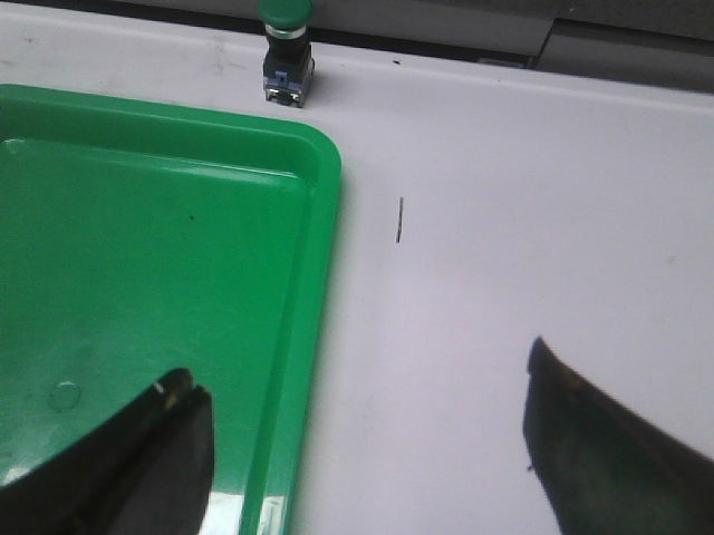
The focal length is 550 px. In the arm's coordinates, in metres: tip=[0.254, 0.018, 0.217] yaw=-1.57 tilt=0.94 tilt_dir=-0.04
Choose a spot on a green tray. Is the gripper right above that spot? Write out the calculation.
Green tray: at (167, 229)
Spot straight below the gripper: (348, 528)
Gap right in the picture ≈ -0.117 m
Gap up in the picture ≈ 0.174 m
Picture right, in the arm's axes = (cos(yaw), sin(yaw)) = (cos(-1.57), sin(-1.57)) = (0.001, -1.000)
Picture up, in the arm's axes = (-sin(yaw), cos(yaw)) = (1.000, 0.001)
Move = gap right × picture right + gap up × picture up = -0.117 × (0.001, -1.000) + 0.174 × (1.000, 0.001) = (0.174, 0.117) m
New position = tip + move = (0.254, 0.018) + (0.174, 0.117) = (0.428, 0.135) m
Distance to move = √(0.174² + 0.117²) = 0.210 m
Lined up (within 0.02 m)? 0.210 ≥ 0.02, so no
